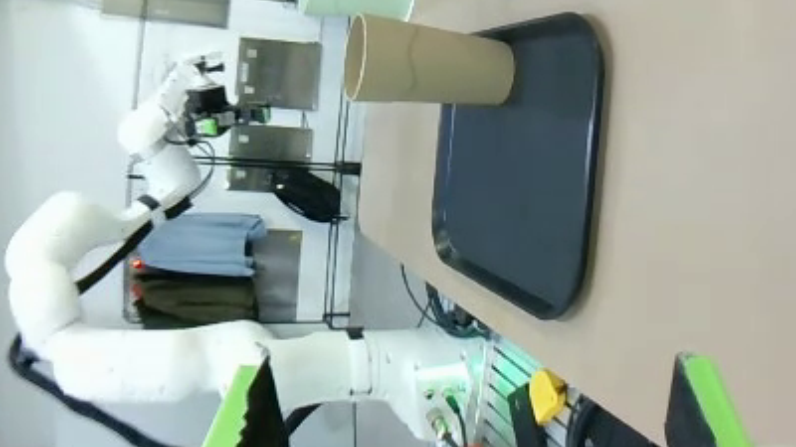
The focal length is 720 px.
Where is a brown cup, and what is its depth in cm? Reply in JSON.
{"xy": [397, 58], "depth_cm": 64.9}
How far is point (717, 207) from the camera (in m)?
0.436
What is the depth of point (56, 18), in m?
3.825
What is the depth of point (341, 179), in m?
4.516
